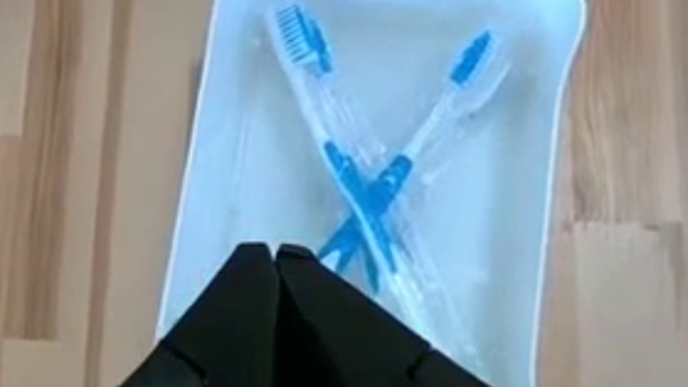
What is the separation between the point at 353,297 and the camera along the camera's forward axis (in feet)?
0.295

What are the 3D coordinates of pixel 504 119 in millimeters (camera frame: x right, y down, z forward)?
(70, -34, 375)

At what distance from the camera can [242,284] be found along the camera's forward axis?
91 mm

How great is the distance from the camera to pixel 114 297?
0.377 m

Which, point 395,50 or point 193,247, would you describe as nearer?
point 193,247

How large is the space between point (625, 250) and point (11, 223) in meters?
0.287

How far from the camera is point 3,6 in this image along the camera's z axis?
400 mm

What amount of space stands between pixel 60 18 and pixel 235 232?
0.149 metres

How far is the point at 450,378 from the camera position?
0.072 m

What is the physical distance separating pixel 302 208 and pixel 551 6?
138 millimetres

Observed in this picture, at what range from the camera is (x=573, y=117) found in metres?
0.383

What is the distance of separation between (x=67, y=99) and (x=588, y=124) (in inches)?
9.82

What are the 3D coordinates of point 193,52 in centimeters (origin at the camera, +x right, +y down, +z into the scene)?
(-7.6, -7.1, 39.3)

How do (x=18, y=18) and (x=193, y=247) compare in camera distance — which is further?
(x=18, y=18)

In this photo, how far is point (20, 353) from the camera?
37.5 cm

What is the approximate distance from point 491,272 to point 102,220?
183 mm

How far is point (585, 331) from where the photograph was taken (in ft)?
1.215

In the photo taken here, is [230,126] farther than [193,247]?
Yes

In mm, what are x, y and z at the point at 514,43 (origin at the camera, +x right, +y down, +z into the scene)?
(69, -63, 345)

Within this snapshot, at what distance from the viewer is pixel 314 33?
345 mm

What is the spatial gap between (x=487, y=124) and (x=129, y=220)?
17.4cm
